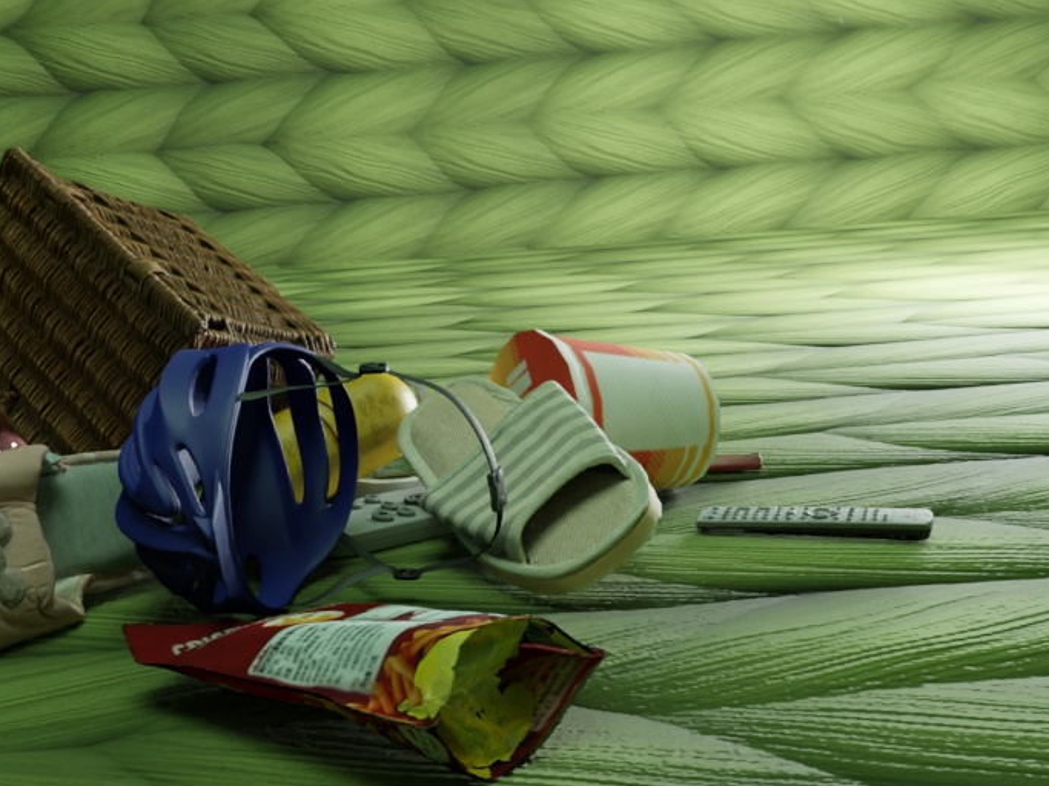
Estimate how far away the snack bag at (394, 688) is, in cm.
65.8
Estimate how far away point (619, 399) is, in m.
0.90
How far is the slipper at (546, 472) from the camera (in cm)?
87.4
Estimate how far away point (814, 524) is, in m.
0.86
